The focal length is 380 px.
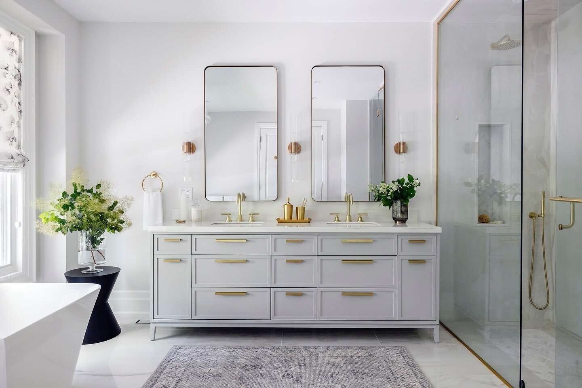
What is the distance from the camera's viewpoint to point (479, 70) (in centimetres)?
257

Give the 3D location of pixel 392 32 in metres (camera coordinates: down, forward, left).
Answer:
(-1.45, 3.39, -0.91)

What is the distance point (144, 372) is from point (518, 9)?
3115mm

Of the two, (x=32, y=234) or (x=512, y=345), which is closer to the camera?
(x=512, y=345)

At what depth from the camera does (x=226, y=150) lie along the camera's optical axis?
339cm

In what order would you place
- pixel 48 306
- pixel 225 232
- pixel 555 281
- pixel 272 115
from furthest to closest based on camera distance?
pixel 272 115 > pixel 225 232 > pixel 48 306 > pixel 555 281

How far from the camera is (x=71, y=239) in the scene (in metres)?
3.30

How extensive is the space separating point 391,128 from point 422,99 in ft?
1.25

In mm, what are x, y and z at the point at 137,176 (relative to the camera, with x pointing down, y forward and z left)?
(-156, 3436, 1398)

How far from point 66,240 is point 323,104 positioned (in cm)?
250

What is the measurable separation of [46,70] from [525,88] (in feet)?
11.8

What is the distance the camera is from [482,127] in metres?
2.53

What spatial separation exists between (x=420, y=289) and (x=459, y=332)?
0.47 metres

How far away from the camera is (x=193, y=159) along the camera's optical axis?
11.3 feet

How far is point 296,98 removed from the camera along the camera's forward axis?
3.40 metres

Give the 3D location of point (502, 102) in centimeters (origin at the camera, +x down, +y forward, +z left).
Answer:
(-56, 230, -129)

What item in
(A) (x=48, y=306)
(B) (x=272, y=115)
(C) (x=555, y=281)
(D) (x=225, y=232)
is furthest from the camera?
(B) (x=272, y=115)

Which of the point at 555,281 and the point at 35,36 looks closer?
the point at 555,281

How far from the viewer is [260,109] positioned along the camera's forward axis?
3375 millimetres

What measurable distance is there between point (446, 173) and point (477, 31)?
1094 mm

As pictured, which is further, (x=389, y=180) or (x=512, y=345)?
(x=389, y=180)

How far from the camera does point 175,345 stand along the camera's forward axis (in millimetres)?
2811

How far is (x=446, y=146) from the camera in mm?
3139
